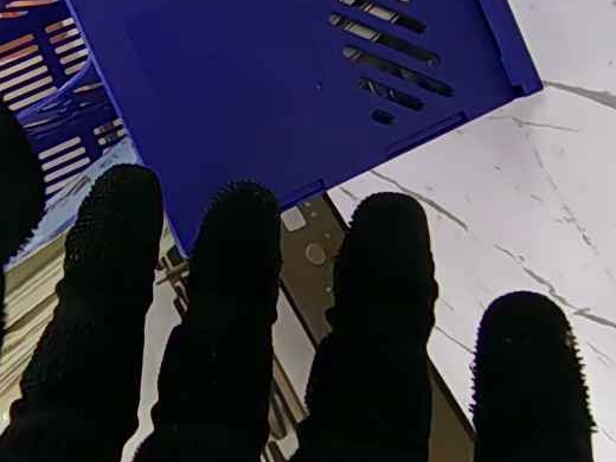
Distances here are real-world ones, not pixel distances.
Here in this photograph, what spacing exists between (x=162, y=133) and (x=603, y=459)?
227 millimetres

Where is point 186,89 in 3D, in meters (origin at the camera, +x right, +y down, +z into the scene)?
(-0.036, -0.042, 0.187)

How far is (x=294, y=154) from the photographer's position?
0.198 metres

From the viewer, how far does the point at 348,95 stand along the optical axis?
0.666 feet

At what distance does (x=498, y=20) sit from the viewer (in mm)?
213

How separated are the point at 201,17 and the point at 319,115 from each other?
0.152ft

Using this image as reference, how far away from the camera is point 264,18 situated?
0.635ft

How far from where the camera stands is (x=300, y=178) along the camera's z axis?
0.199 meters

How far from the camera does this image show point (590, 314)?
0.255 meters

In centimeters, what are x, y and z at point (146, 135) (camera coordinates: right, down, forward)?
(-4.8, -2.8, 18.4)

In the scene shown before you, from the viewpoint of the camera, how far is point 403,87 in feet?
0.686

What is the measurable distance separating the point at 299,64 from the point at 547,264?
0.129 m

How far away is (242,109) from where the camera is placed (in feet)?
0.631

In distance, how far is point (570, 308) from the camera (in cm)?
26.5

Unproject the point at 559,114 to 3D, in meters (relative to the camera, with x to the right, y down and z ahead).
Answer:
(0.077, -0.037, 0.219)
